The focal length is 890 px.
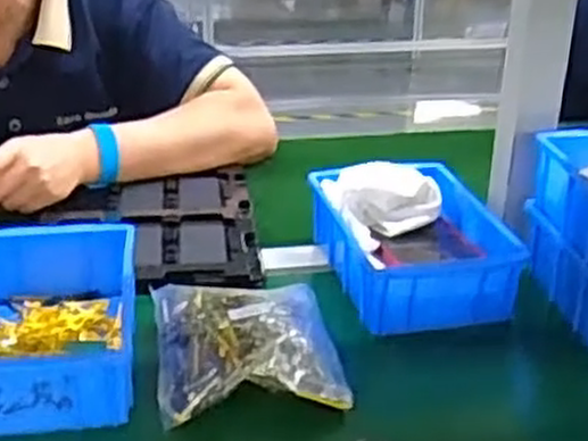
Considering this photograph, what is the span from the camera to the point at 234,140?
1.008m

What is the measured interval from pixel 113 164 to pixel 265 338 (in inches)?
15.62

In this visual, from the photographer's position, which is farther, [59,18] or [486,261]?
[59,18]

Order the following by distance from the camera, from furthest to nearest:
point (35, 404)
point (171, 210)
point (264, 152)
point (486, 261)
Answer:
point (264, 152)
point (171, 210)
point (486, 261)
point (35, 404)

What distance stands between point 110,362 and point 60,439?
0.071m

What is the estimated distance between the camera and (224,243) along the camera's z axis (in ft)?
2.761

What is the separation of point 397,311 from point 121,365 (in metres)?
0.228

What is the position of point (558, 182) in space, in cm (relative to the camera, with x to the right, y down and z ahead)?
(22.2, -3.2, 75.2)

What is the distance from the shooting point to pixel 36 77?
3.371 feet

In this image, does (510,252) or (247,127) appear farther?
(247,127)

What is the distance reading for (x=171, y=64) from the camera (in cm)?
103.6

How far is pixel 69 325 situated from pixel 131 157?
355 mm

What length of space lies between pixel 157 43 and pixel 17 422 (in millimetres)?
564

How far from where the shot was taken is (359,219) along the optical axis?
82.2cm

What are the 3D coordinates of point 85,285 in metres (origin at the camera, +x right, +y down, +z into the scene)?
(-0.180, 0.056, 0.768)

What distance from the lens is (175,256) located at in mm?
821

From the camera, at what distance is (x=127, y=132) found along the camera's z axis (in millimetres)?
1001

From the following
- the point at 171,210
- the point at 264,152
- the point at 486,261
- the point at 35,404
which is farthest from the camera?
the point at 264,152

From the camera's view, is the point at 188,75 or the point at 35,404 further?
the point at 188,75

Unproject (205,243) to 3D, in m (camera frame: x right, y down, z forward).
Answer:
(-0.084, 0.022, 0.842)

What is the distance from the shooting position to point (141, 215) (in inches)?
36.69

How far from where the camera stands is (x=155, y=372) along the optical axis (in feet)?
2.079

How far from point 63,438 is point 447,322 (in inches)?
12.22
